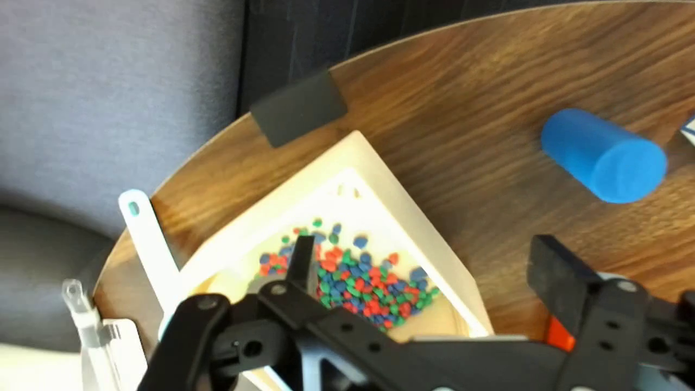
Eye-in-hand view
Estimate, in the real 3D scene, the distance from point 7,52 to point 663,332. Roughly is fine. 1174mm.
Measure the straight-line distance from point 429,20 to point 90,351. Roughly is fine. 1110mm.
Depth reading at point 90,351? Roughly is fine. 305mm.
